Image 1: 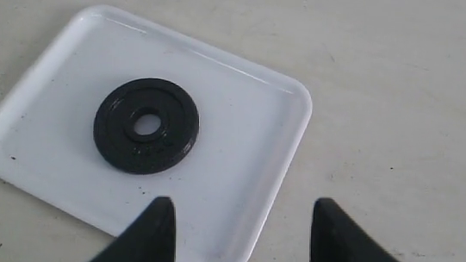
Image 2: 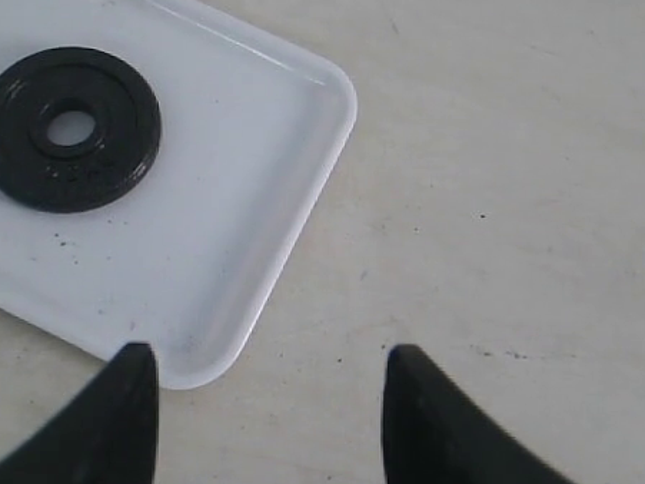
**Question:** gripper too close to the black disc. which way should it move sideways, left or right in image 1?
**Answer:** right

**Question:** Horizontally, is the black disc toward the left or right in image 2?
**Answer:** left

